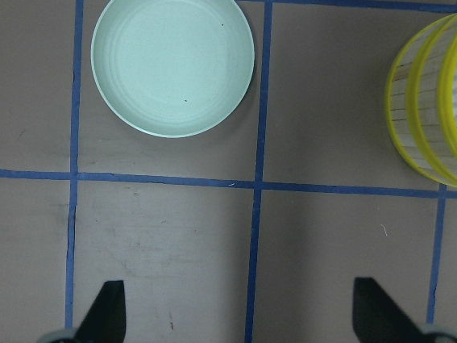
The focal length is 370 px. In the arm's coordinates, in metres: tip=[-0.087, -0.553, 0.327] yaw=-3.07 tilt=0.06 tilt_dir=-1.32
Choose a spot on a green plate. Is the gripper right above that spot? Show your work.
Green plate: pixel (172, 47)
Where the gripper would land: (220, 186)
Offset right in the image ≈ -0.060 m
Offset up in the image ≈ 0.181 m
Image right, in the arm's axes = (cos(yaw), sin(yaw)) = (cos(-3.07), sin(-3.07)) = (-0.997, -0.072)
Image up, in the arm's axes = (-sin(yaw), cos(yaw)) = (0.072, -0.997)
Move = offset right × image right + offset up × image up = -0.060 × (-0.997, -0.072) + 0.181 × (0.072, -0.997) = (0.073, -0.176) m
New position = tip + move = (-0.087, -0.553) + (0.073, -0.176) = (-0.014, -0.729) m
Length of the move = √(0.073² + (-0.176)²) = 0.191 m
Lined up (within 0.02 m)? 0.191 ≥ 0.02, so no
